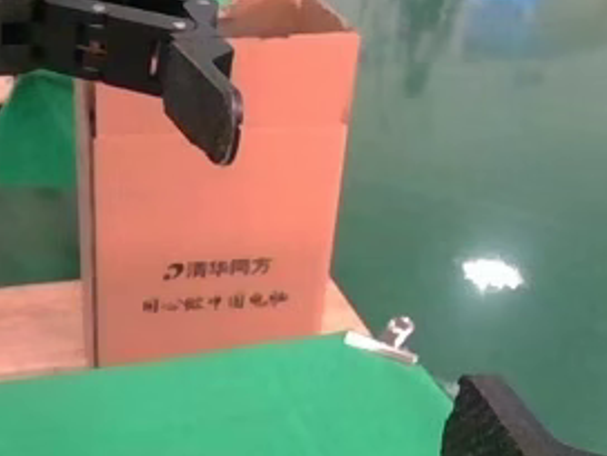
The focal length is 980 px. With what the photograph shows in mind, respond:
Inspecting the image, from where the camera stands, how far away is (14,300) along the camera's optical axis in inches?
89.11

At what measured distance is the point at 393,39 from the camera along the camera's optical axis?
3978 mm

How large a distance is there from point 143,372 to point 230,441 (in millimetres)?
133

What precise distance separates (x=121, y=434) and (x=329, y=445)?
0.187 m

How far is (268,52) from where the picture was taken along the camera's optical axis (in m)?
1.498

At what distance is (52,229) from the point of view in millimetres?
2608

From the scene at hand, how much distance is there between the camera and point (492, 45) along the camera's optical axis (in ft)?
12.966

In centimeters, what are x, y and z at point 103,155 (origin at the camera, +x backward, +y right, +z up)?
(-151.3, -31.0, 11.4)

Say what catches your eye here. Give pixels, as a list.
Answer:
- tall cardboard carton (213, 182)

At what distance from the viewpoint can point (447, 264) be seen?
251.8 centimetres

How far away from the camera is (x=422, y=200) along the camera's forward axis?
2821 mm

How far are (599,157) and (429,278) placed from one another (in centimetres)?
92.7

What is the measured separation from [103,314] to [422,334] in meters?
0.846

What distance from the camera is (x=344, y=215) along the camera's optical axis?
2706 mm

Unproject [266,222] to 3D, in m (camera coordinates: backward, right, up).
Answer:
(-1.639, -0.065, 0.008)
